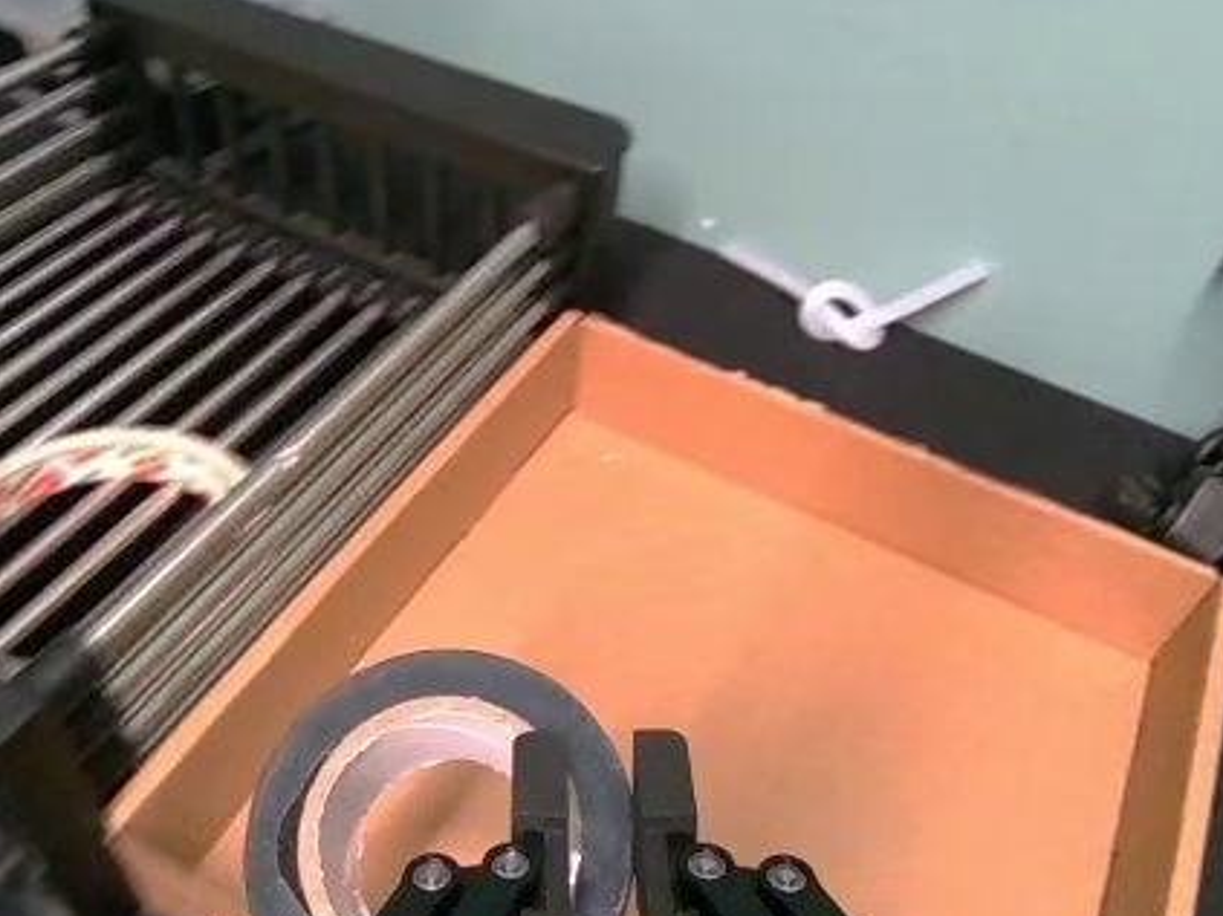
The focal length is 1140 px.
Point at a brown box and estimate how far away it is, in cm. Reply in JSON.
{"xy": [946, 689], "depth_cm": 30.9}
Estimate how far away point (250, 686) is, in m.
0.258
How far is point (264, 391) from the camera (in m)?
0.380
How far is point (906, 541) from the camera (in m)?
0.339
